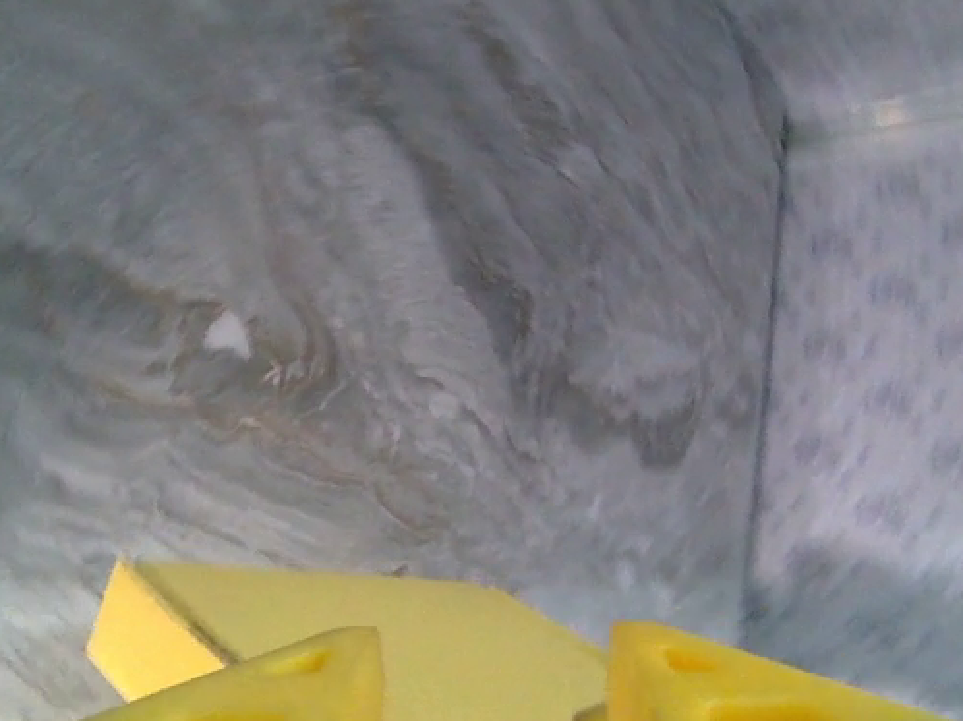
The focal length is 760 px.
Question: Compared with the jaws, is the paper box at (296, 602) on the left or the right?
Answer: left

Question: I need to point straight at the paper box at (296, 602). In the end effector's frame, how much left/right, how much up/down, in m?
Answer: left by 0.063 m and down by 0.102 m

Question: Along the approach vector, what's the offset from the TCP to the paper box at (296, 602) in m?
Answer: 0.124 m

